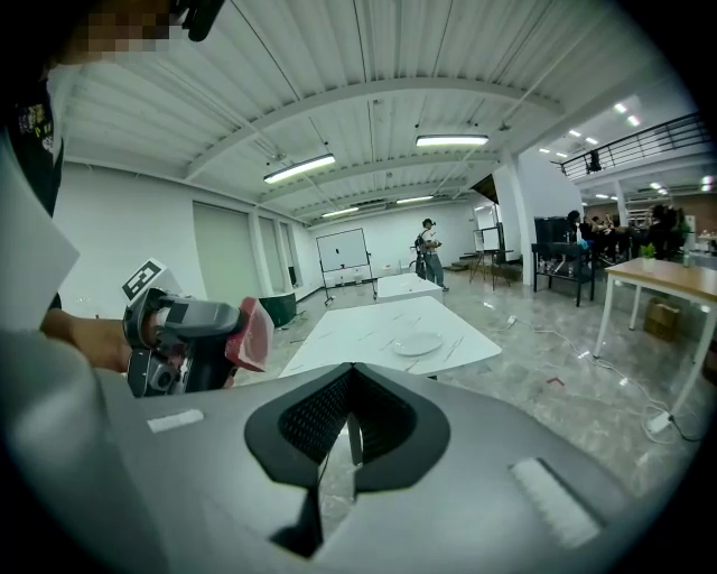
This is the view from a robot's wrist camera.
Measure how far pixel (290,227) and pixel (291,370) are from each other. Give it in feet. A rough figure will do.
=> roughly 17ft
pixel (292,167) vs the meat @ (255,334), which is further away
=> Looks like pixel (292,167).
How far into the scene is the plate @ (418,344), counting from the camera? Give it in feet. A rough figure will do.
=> 2ft.
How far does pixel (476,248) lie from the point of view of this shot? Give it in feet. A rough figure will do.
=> The depth is 11ft.
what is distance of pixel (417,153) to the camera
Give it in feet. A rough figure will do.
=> Looks like 9ft.
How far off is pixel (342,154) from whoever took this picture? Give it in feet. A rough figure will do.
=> 9ft or so.
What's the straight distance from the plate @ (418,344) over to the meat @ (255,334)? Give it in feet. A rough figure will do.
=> approx 2ft
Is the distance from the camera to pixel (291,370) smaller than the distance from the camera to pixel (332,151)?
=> yes
